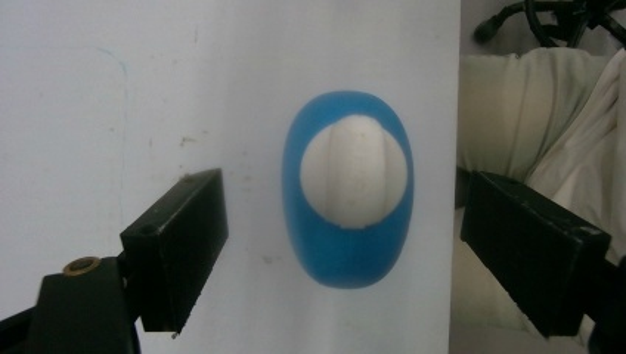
What's the depth to point (473, 27)?
1: 33.3 in 2: 8.4 in 3: 13.3 in 4: 21.0 in
1
Ranking point (480, 148) and point (377, 67) by distance from the camera, which comes out farther?
1: point (480, 148) 2: point (377, 67)
1
For this image, is point (117, 248) less than 20 in away from the camera?
1: No 2: Yes
2
Camera-to-point (64, 89) range?
1: 2.7 in 2: 11.6 in 3: 5.6 in 4: 24.0 in
2
Point (377, 67) is how far from point (55, 188)?
1: 4.8 in 2: 19.9 in 3: 12.4 in 4: 7.7 in
3
